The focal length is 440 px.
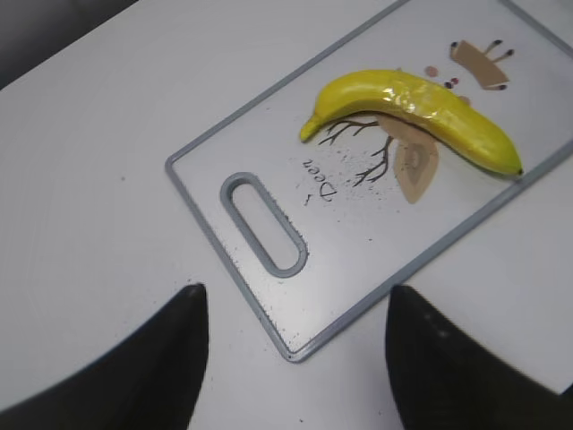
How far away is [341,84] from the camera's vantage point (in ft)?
1.30

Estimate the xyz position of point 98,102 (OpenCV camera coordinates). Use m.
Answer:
(-0.205, -0.106, 0.475)

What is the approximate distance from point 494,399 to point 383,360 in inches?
11.40

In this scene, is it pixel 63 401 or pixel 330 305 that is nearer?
pixel 63 401

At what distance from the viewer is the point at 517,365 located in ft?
0.26

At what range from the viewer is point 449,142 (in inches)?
14.77

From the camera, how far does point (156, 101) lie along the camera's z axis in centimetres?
46.3

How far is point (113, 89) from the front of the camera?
47.7cm

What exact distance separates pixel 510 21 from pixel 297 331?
355 millimetres

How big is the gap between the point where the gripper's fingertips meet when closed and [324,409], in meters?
0.26

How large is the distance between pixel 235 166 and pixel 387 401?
23.8cm

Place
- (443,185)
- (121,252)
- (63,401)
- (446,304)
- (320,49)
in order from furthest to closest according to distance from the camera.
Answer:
1. (320,49)
2. (121,252)
3. (443,185)
4. (446,304)
5. (63,401)

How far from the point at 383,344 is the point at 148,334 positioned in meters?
0.29

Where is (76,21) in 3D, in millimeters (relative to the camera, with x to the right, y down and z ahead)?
(-261, -222, 544)

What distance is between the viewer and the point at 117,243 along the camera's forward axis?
1.358 ft

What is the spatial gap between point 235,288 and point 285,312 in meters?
0.05

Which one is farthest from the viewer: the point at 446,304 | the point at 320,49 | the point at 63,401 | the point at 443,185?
the point at 320,49

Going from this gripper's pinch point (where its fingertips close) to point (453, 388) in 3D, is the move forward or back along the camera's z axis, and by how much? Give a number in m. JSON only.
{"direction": "back", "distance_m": 0.030}

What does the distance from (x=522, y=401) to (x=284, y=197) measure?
0.33m

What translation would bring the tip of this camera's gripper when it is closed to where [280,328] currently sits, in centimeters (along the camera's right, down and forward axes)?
(-0.9, 7.1, 23.9)

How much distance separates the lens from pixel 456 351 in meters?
0.09

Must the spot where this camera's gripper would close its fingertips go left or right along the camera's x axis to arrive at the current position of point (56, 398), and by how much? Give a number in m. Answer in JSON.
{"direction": "left", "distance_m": 0.038}

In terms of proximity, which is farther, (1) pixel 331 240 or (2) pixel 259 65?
(2) pixel 259 65

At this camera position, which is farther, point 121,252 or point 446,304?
point 121,252

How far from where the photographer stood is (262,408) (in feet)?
1.14

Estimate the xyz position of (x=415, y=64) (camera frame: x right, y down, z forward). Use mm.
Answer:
(122, -132, 425)

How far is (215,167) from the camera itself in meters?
0.42
